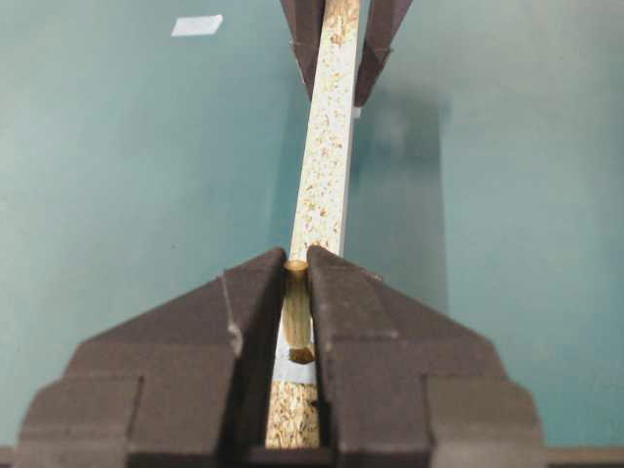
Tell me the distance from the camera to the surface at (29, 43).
~40.8 centimetres

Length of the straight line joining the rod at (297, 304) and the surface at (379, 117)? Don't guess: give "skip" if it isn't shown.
~19.2 centimetres

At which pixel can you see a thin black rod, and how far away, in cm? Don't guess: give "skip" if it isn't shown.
skip

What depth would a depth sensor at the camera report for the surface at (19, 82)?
~38.1 centimetres

